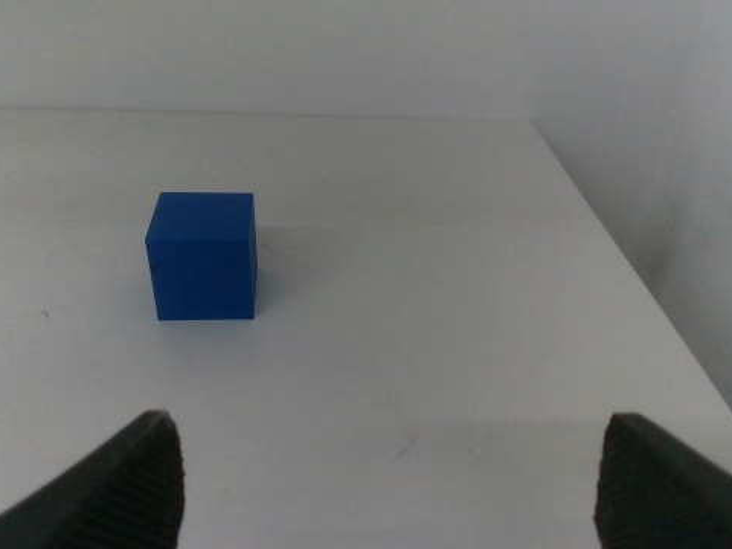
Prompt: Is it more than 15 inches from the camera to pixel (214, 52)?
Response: yes

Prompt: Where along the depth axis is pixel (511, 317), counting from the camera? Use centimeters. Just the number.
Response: 40.1

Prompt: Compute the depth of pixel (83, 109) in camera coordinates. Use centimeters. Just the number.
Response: 62.0

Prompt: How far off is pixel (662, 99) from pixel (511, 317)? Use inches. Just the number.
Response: 14.8

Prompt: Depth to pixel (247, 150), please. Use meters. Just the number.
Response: 0.573

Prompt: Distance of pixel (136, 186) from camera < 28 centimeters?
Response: no

